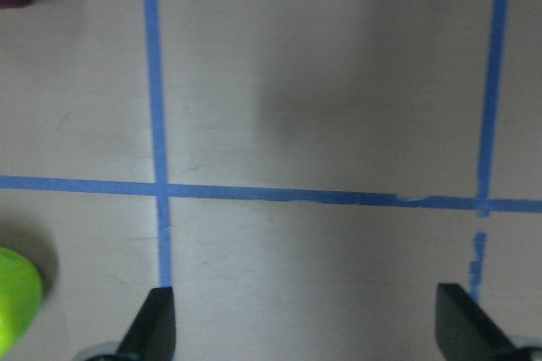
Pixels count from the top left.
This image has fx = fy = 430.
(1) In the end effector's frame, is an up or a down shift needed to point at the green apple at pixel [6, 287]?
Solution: Shift down.
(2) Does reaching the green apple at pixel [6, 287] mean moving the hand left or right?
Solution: left
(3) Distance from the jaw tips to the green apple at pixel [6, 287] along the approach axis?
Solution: I'd say 13.1 centimeters.
